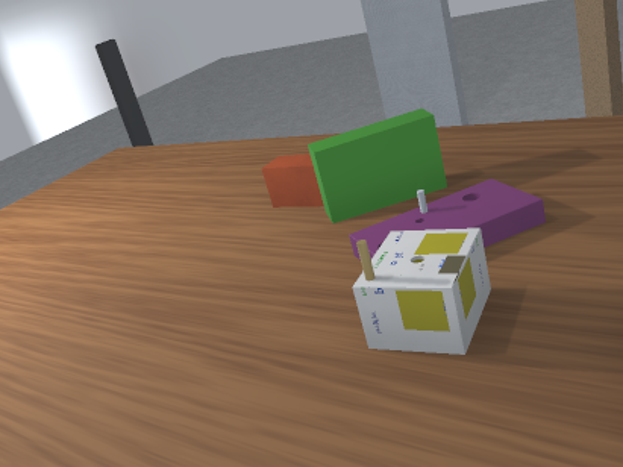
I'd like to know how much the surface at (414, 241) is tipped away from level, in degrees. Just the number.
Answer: 0
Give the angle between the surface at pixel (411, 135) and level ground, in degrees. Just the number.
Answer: 90
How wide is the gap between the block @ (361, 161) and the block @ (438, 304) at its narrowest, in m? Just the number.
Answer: 0.159
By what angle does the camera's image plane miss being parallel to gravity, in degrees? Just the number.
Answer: 23
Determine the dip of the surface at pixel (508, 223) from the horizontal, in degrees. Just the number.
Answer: 89
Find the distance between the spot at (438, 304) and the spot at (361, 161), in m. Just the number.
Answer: 0.255
